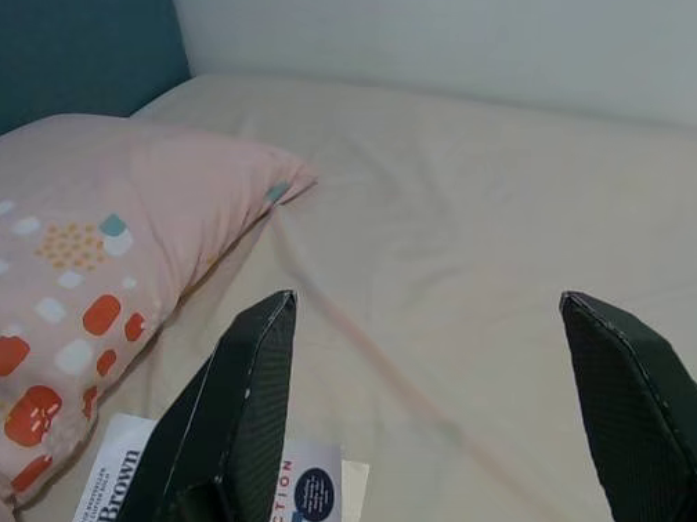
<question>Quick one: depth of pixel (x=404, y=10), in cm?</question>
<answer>The camera is 89.5 centimetres from pixel (x=404, y=10).</answer>
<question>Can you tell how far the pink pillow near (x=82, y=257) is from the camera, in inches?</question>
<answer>It's 20.6 inches away.</answer>
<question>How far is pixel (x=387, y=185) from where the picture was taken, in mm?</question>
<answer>Approximately 757 millimetres.</answer>
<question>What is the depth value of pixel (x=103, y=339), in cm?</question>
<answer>Close to 49.5 centimetres.</answer>
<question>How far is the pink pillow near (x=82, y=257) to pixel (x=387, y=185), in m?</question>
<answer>Estimated: 0.387 metres.</answer>
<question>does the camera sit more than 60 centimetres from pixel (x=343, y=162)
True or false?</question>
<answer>true</answer>
